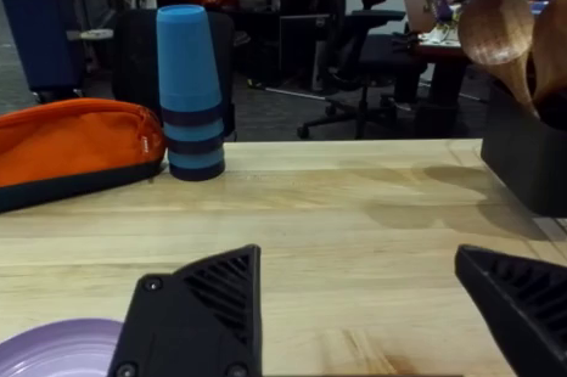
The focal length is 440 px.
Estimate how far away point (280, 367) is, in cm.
34.7
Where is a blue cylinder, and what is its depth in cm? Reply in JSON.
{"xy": [189, 88], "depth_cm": 51.1}
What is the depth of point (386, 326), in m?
0.380
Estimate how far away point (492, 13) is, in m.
0.453
